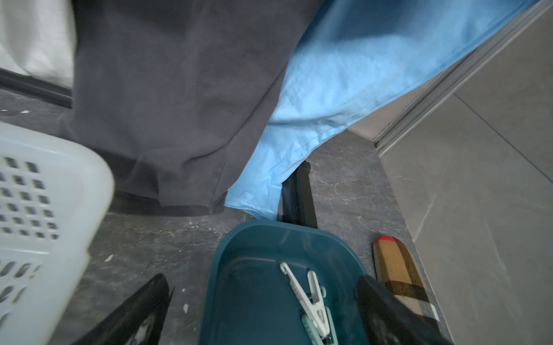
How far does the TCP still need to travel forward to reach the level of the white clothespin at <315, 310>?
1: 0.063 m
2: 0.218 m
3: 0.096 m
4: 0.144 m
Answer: 1: 0.063 m
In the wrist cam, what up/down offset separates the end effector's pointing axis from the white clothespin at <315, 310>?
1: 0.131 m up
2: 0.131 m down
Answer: 2: 0.131 m down
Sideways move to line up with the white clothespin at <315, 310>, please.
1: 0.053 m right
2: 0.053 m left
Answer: 1: 0.053 m right
